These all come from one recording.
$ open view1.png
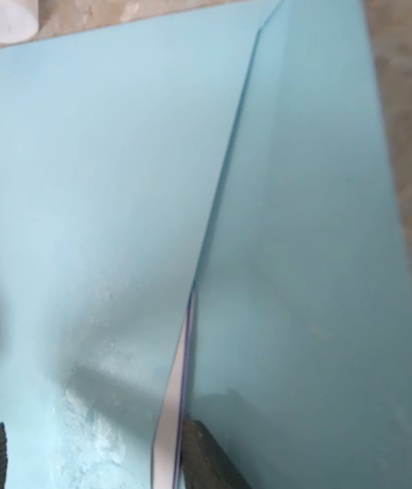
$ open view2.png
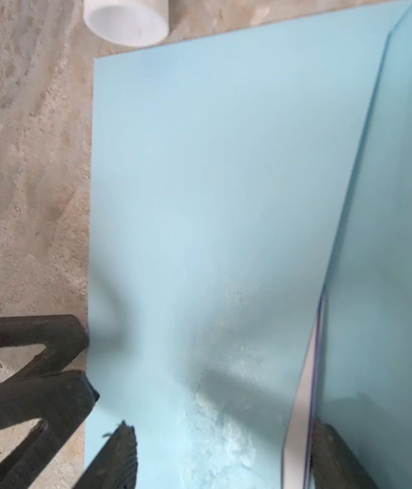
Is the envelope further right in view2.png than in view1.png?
Yes.

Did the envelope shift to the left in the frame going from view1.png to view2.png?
No.

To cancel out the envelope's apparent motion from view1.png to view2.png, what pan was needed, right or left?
Right.

